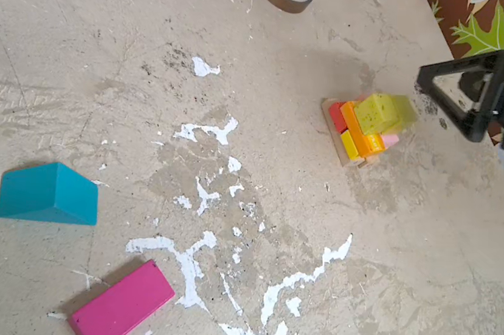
If a tool sweeps the magenta block seen at (121,307) leftward in the camera image, does the magenta block seen at (121,307) get closer to the wood block tower? -> no
Taking error as where the robot ended minus where it should be, in image x increasing rightward: if it should be at the teal roof block seen at (48,195) but ended at the wood block tower, is the error positive or negative? -> positive
With only the camera's flash as light, would the wood block tower receive less flash light than the magenta block seen at (121,307)? -> yes
If the photo is revealed on screen with an upward wipe, which of the wood block tower or the teal roof block seen at (48,195) shows up first? -> the teal roof block
